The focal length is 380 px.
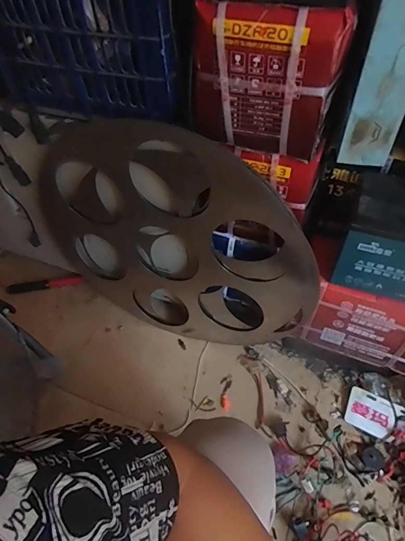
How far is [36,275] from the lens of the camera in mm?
1121

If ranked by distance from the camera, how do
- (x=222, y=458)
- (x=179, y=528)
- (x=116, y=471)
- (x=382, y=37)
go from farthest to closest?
(x=382, y=37), (x=222, y=458), (x=179, y=528), (x=116, y=471)

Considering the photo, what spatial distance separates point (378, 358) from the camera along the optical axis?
0.790 metres

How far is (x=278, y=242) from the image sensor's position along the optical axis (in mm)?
704

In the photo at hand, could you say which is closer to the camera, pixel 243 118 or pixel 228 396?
pixel 243 118

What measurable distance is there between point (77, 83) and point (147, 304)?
1.782 ft

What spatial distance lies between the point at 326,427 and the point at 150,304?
51.1 centimetres

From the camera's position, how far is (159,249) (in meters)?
0.816

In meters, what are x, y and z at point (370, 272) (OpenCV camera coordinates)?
(0.286, 0.004, 0.645)

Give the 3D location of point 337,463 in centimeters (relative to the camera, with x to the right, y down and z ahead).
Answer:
(28.0, 40.2, 78.7)

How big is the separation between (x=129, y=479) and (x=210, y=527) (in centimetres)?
9.1

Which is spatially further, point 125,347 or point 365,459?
point 125,347

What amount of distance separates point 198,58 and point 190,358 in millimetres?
687

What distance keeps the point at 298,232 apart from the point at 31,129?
51.2cm

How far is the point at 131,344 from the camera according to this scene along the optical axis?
998 mm

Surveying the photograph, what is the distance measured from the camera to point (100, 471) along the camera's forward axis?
261 mm

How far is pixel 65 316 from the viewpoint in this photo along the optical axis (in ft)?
3.452

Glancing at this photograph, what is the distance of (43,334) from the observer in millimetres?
1015

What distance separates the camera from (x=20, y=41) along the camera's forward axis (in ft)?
1.921

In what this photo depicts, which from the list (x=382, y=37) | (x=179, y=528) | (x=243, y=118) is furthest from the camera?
(x=243, y=118)

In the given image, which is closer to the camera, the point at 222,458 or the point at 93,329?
the point at 222,458

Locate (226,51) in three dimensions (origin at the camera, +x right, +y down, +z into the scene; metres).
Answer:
(0.031, -0.280, 0.483)

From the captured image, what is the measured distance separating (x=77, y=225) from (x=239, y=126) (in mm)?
479
